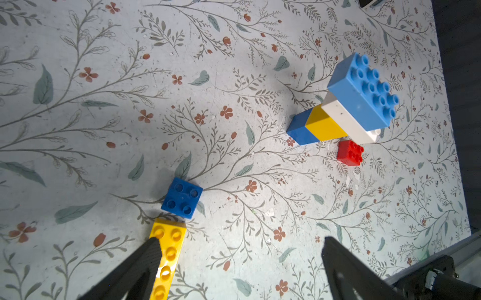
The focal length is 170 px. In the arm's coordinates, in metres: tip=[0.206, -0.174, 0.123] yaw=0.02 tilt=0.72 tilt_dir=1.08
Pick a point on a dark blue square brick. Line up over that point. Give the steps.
Dark blue square brick: at (182, 197)
Going straight down, the gripper lands at: (202, 210)
Offset right in the picture: about -0.024 m
Offset up in the picture: about 0.016 m
Picture right, in the arm's axes = (cos(yaw), sin(yaw)) = (cos(0.02), sin(0.02)) = (1.000, 0.020)
Picture up, in the arm's axes = (-sin(yaw), cos(yaw)) = (-0.020, 1.000)
Move = offset right * picture right + offset up * picture up = -0.024 * (1.000, 0.020) + 0.016 * (-0.020, 1.000) = (-0.024, 0.016) m
New position = tip + move = (0.206, -0.174) + (-0.024, 0.016) = (0.182, -0.158) m
Distance to move = sqrt((-0.024)^2 + 0.016^2) = 0.029 m
Lined up before moving (within 0.02 m)? 0.029 >= 0.02, so no
